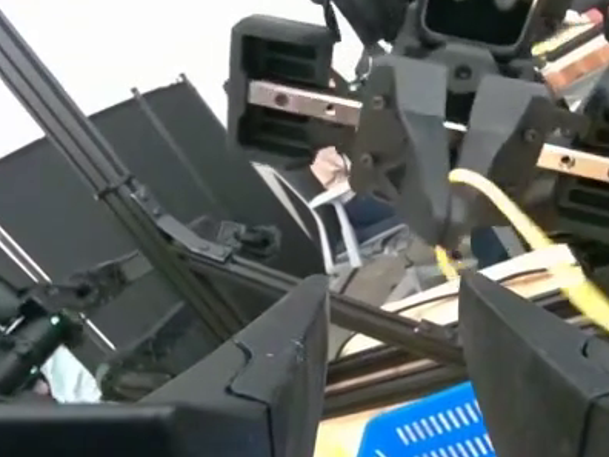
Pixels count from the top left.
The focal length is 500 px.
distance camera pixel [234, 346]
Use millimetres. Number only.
74
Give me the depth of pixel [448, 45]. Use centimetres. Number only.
18.9
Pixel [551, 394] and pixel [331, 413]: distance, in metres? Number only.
0.473
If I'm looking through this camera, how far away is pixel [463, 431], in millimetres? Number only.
341
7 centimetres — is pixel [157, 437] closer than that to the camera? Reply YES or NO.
YES
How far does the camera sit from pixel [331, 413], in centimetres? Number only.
50.9
